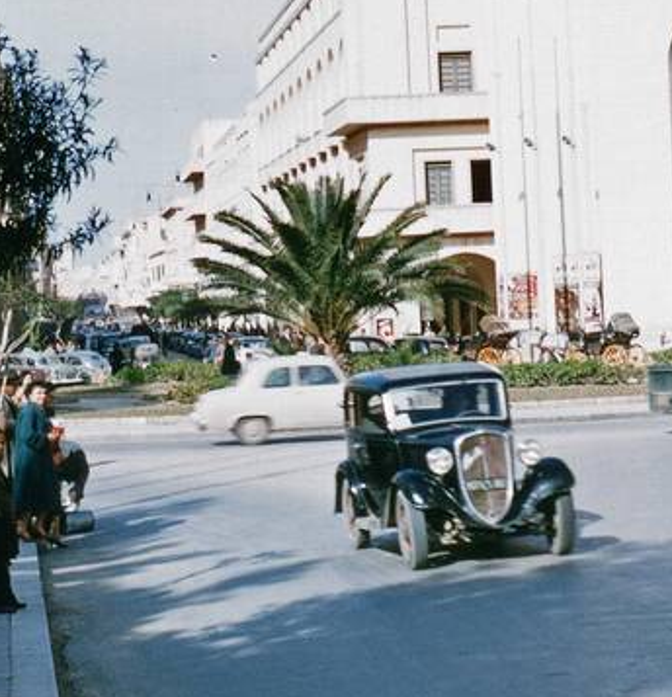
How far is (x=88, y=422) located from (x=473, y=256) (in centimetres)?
3137

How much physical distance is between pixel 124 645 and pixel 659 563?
4.50 meters

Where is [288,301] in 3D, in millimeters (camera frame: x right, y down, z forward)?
(-986, -970, 39621)

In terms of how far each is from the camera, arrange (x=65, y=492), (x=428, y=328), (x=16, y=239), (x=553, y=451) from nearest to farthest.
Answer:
1. (x=16, y=239)
2. (x=65, y=492)
3. (x=553, y=451)
4. (x=428, y=328)

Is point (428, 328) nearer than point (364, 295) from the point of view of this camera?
No

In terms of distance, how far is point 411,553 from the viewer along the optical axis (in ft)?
50.2

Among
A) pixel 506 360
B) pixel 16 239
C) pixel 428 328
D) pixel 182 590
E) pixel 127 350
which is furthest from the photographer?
pixel 127 350

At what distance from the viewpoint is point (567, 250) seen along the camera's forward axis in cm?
5896

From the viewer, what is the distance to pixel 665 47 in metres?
55.6

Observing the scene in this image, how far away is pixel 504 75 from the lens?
6045cm

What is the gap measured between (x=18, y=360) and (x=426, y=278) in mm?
18640

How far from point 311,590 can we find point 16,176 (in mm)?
4777

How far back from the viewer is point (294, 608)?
45.0ft

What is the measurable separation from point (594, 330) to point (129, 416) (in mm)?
18437

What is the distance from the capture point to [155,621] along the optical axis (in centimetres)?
1361

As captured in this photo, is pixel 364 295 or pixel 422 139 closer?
pixel 364 295

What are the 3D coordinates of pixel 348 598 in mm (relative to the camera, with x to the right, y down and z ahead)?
(95, 1820, 14063)

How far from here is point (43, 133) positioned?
11228mm

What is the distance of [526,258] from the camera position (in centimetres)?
6009

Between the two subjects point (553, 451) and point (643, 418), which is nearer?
point (553, 451)

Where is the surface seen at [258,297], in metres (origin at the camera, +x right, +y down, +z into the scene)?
(-1.62, -1.07, 40.37)

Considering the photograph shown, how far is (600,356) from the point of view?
44965 millimetres

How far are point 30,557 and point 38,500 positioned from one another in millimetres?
1104
